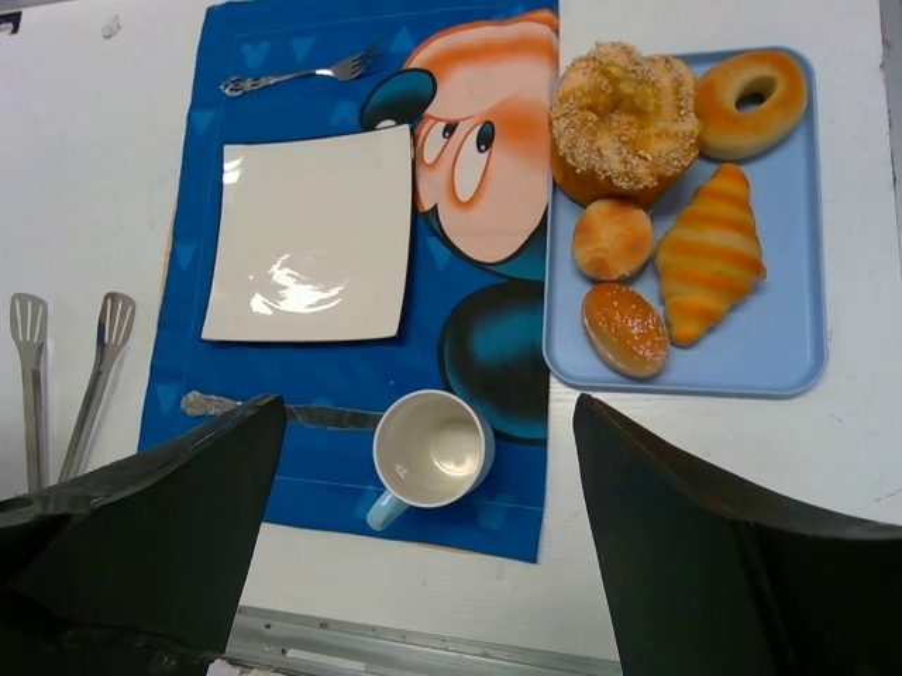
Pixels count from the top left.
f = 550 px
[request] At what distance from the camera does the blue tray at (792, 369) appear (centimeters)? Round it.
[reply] 43cm
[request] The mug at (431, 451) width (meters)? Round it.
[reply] 0.09m
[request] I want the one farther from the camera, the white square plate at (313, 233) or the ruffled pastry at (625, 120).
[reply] the white square plate
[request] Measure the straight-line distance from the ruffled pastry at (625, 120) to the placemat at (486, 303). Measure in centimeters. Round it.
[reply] 19cm
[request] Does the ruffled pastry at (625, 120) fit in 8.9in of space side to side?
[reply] yes
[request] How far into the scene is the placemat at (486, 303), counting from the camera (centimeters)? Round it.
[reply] 50cm
